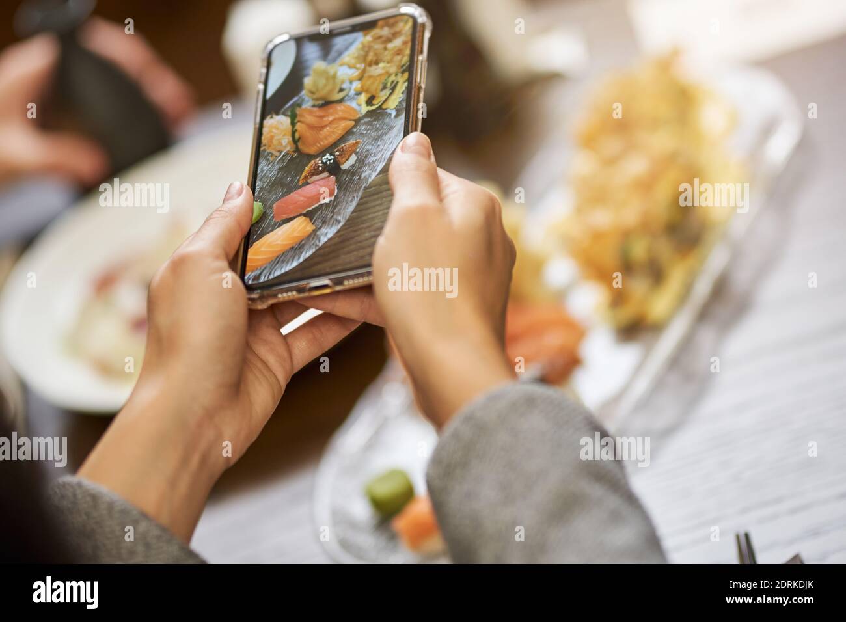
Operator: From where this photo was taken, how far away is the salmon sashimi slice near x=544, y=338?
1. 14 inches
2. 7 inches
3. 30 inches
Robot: 3
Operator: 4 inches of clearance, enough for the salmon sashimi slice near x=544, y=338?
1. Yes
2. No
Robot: 1
